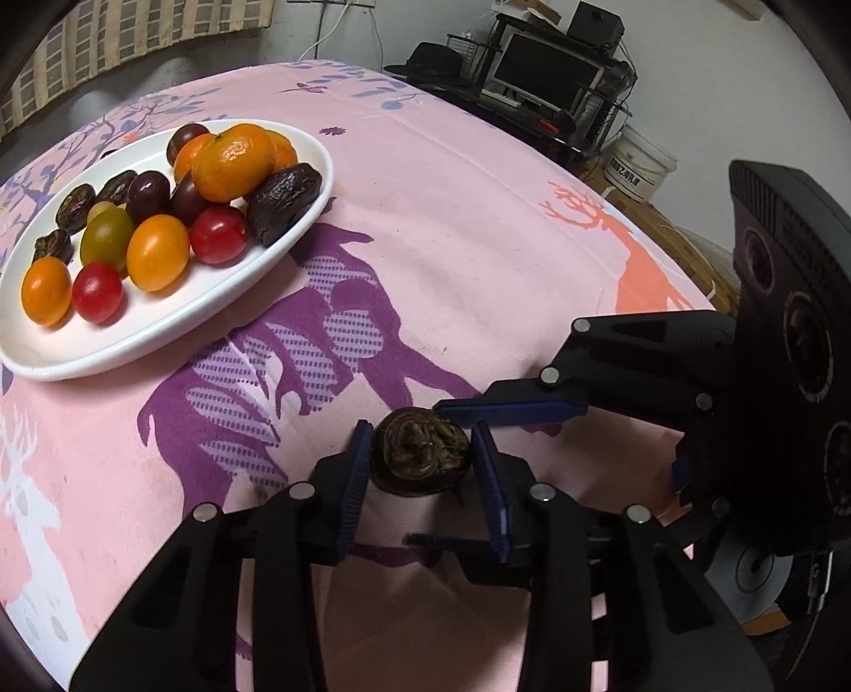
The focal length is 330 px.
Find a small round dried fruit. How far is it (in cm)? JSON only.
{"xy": [420, 452], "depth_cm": 10.8}
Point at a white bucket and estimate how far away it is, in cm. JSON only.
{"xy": [638, 167], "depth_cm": 86.5}
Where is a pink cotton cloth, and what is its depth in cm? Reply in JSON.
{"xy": [452, 223], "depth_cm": 21.3}
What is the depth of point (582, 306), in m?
0.20
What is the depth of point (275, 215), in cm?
13.0
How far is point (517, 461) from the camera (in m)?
0.09
